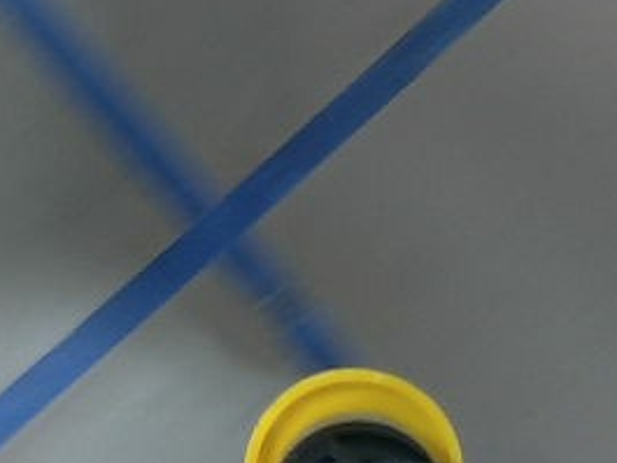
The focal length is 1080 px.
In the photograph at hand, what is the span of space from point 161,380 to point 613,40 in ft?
0.48

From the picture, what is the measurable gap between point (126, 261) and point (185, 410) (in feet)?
0.13

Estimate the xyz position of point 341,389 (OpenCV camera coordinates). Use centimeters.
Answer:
(0.5, 2.7, 18.4)

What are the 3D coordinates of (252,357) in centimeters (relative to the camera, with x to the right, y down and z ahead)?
(-1.4, 3.2, 27.5)

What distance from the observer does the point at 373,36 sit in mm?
272

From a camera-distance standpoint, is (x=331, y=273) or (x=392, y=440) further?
(x=331, y=273)

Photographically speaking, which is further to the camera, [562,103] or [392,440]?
[562,103]

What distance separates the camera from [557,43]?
28.0 cm

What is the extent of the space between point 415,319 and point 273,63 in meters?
0.07

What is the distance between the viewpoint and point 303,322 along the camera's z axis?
0.906ft

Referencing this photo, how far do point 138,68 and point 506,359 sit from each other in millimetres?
121

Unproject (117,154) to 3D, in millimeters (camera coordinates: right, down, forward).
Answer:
(-47, -19, 265)

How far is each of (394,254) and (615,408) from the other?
0.241 feet

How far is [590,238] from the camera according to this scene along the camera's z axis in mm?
286

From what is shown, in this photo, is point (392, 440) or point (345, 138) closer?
point (392, 440)

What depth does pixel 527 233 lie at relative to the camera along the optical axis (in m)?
0.28

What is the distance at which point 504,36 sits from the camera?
277 mm

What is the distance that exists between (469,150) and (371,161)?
2.6 cm

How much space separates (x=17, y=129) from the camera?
0.856ft

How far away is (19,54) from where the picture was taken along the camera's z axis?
0.26 meters

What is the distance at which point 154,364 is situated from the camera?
271 mm
